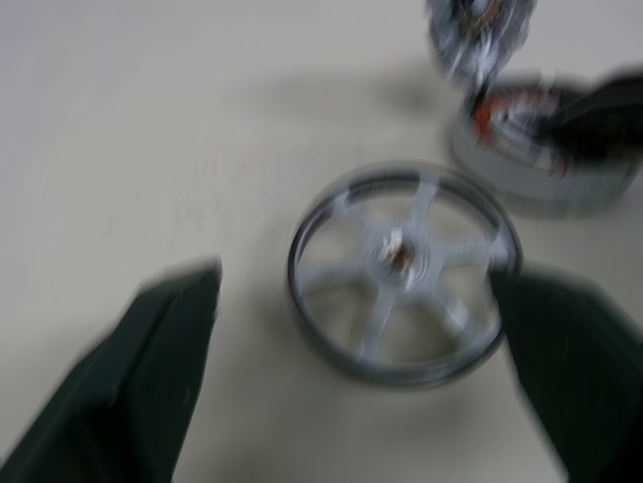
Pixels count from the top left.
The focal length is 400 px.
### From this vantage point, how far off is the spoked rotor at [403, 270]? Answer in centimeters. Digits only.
14.5

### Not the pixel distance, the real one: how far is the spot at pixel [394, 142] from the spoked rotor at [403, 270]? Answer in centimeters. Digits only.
11.3

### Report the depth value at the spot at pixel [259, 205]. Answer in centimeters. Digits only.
20.1

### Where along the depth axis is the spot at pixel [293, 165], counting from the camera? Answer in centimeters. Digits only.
22.1

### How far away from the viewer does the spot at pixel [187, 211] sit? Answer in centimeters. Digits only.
20.0

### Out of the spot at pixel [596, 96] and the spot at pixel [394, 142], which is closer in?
spot at pixel [596, 96]

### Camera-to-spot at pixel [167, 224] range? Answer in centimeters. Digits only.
19.5

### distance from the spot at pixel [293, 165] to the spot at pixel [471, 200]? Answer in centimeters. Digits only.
10.2

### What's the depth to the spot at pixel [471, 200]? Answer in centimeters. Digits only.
15.8

